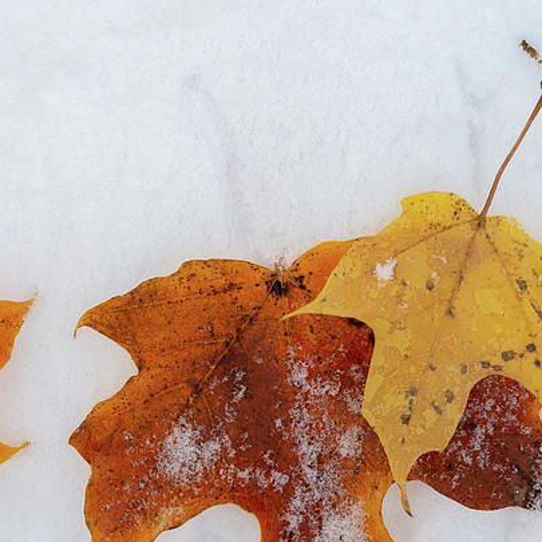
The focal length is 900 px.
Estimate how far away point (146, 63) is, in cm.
20.0
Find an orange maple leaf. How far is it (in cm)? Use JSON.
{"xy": [272, 443], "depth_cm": 18.3}
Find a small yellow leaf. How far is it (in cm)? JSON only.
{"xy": [443, 320], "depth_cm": 17.0}
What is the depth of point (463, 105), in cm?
20.0
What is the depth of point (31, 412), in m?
0.198
